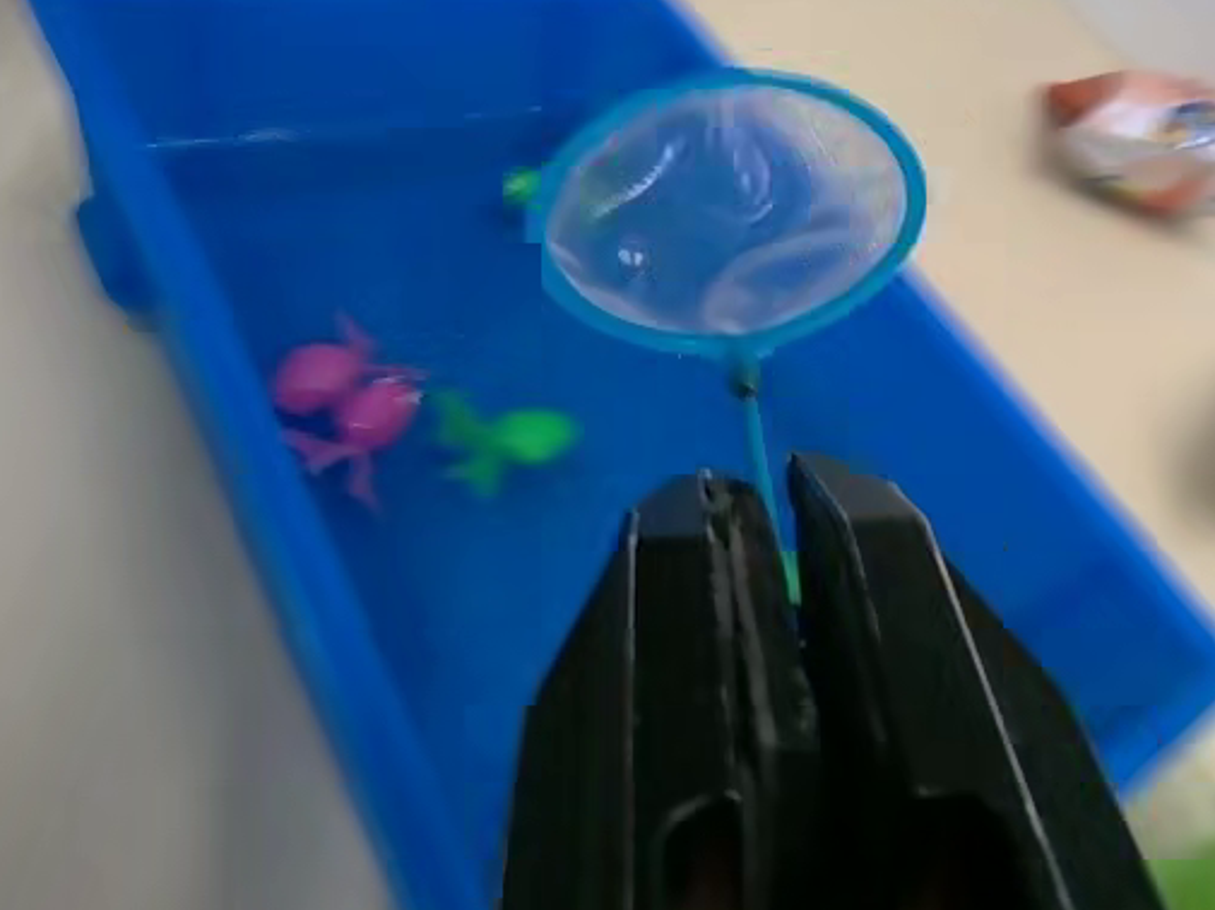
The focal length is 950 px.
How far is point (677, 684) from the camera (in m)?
0.061
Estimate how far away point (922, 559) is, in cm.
7.1
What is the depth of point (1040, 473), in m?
0.255
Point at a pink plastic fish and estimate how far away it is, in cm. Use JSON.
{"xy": [371, 417], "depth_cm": 23.3}
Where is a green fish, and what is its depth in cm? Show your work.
Position in the image: (528, 436)
Endpoints: (436, 438), (552, 460)
Size in pixels = sqrt((552 - 436)**2 + (460 - 438)**2) = 118 px
Physical size ~ 3.0 cm
Depth = focal length * physical size / size in pixels = 950 * 3.0 / 118 = 24.2 cm
